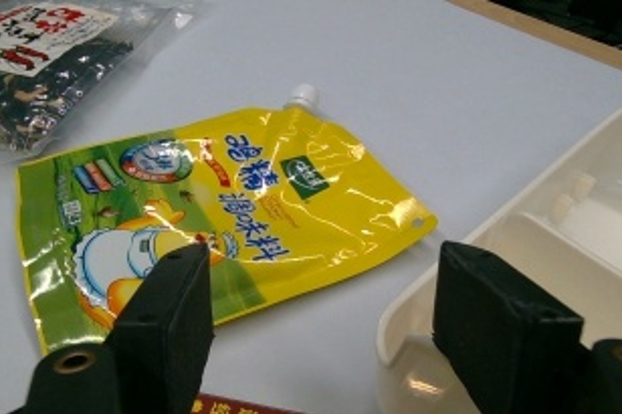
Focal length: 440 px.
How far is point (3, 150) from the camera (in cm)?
29.3
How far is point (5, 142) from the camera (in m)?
0.284
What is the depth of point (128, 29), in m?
0.395
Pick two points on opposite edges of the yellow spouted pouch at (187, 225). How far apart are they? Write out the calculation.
Physical span ≈ 20.1 cm
Edges: (25, 265), (392, 177)
Span in the image = √((392 − 25)² + (265 − 177)²) = 377 px
